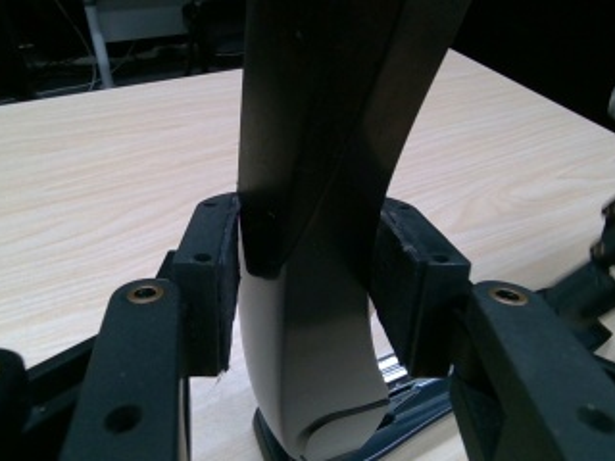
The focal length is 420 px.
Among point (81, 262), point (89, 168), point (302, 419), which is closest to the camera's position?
point (302, 419)

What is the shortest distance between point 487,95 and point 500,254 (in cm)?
29.8

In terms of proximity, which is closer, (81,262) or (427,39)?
(427,39)

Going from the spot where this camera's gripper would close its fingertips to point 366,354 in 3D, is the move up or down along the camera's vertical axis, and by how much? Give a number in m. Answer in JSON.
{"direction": "down", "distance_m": 0.028}

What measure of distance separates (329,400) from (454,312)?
6.7 cm

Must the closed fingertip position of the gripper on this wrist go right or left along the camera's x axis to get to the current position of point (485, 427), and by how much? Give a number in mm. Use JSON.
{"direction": "right", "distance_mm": 28}

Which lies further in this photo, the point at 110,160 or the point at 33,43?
the point at 33,43

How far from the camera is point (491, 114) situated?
52.1 centimetres

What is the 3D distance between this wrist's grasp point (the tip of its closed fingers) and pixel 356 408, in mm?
61

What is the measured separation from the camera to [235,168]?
393mm

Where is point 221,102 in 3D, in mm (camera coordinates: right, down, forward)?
(-101, -149, 481)

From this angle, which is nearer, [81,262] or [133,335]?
[133,335]

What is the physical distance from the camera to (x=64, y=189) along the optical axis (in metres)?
0.347

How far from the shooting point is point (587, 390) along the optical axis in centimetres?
5.6

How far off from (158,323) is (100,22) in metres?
1.748

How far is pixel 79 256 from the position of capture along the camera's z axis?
297 mm

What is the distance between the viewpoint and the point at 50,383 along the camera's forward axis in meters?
0.065

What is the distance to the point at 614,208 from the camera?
9.60 inches

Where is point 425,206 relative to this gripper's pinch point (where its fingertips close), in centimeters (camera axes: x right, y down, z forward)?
(10.3, -2.9, 26.6)

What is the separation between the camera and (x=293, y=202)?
0.085m

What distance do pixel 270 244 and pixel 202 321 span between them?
0.024 m

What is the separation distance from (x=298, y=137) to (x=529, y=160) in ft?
1.458

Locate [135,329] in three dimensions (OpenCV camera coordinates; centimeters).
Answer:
(-2.7, 1.6, 6.4)

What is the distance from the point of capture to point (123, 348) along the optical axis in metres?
0.060

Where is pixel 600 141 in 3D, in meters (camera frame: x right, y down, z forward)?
(0.329, -0.101, 0.495)

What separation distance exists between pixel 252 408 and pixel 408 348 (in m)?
0.174

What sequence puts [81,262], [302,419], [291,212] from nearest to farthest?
1. [291,212]
2. [302,419]
3. [81,262]
